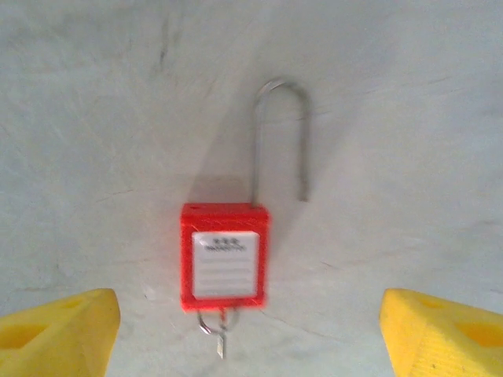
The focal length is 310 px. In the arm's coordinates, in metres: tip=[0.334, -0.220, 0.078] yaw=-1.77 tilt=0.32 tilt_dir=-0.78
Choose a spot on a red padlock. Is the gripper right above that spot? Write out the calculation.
Red padlock: at (224, 255)
Going straight down, the gripper lands at: (231, 253)
Gap right in the image ≈ -0.004 m
Gap up in the image ≈ -0.001 m
Image right, in the arm's axes = (cos(yaw), sin(yaw)) = (cos(-1.77), sin(-1.77)) = (-0.198, -0.980)
Image up, in the arm's axes = (-sin(yaw), cos(yaw)) = (0.980, -0.198)
Move = gap right * image right + gap up * image up = -0.004 * (-0.198, -0.980) + (-0.001) * (0.980, -0.198) = (0.000, 0.004) m
New position = tip + move = (0.334, -0.220) + (0.000, 0.004) = (0.334, -0.216) m
Distance to move = sqrt(0.000^2 + 0.004^2) = 0.004 m
Lined up (within 0.02 m)? 0.004 < 0.02, so yes
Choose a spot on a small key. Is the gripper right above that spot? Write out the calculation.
Small key: at (217, 330)
Going straight down, the gripper lands at: (231, 253)
Gap right in the image ≈ -0.006 m
Gap up in the image ≈ -0.052 m
Image right, in the arm's axes = (cos(yaw), sin(yaw)) = (cos(-1.77), sin(-1.77)) = (-0.198, -0.980)
Image up, in the arm's axes = (-sin(yaw), cos(yaw)) = (0.980, -0.198)
Move = gap right * image right + gap up * image up = -0.006 * (-0.198, -0.980) + (-0.052) * (0.980, -0.198) = (-0.050, 0.016) m
New position = tip + move = (0.334, -0.220) + (-0.050, 0.016) = (0.284, -0.204) m
Distance to move = sqrt((-0.050)^2 + 0.016^2) = 0.052 m
Lined up (within 0.02 m)? 0.052 >= 0.02, so no
